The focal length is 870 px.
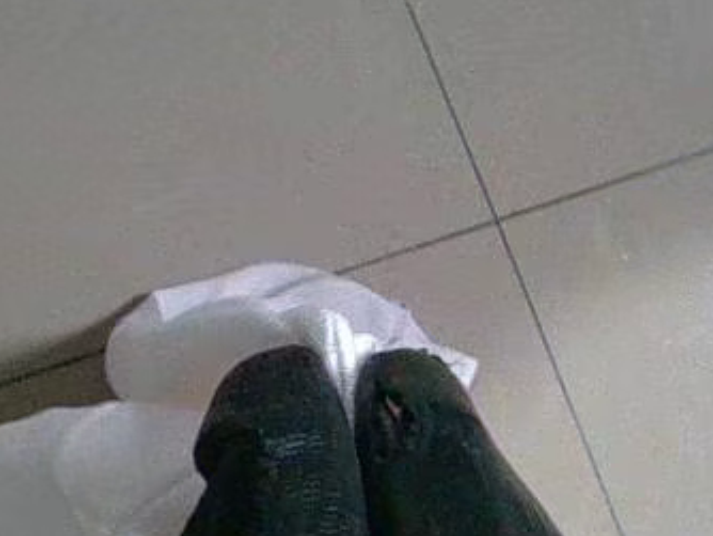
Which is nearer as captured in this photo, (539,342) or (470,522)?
(470,522)

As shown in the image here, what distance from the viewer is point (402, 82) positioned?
852 mm

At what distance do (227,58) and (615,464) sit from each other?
0.526m

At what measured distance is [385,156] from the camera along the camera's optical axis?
0.828 meters

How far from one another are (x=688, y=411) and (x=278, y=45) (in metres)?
0.532

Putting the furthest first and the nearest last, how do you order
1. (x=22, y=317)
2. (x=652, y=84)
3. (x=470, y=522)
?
(x=652, y=84), (x=22, y=317), (x=470, y=522)

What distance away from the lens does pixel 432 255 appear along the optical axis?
81.9cm

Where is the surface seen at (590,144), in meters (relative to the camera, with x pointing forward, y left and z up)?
(0.903, -0.233, 0.123)

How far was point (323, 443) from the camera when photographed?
0.072 m

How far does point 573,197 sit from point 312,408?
33.06 inches

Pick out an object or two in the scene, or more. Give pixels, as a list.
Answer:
- white garment (182, 359)

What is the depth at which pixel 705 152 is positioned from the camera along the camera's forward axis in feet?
3.105

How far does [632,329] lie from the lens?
0.870 metres

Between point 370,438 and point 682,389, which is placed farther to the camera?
point 682,389

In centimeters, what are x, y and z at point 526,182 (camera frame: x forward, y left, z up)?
(86.9, -16.4, 8.1)

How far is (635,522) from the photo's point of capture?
0.820m

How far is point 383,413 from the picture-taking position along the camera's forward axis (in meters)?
0.079
